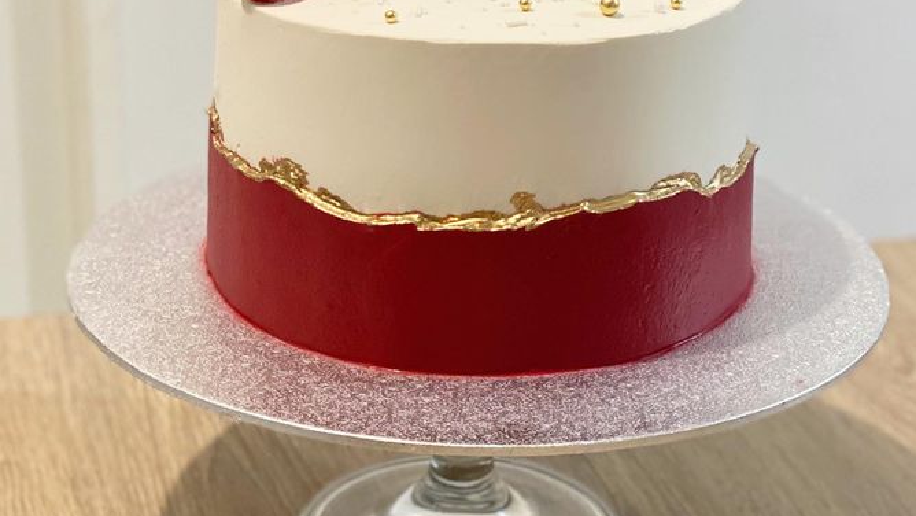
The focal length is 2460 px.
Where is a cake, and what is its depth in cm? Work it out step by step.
Position in the image: (486, 153)
Edge pixels: (210, 173), (745, 132)
Size in pixels = √((745 - 210)² + (173 - 132)²) = 537 px
Actual size ≈ 19.0 cm
Distance = focal length · actual size / size in pixels = 2460 · 19.0 / 537 = 87.0 cm
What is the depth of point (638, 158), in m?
0.875
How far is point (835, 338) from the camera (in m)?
0.906
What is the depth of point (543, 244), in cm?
86.5
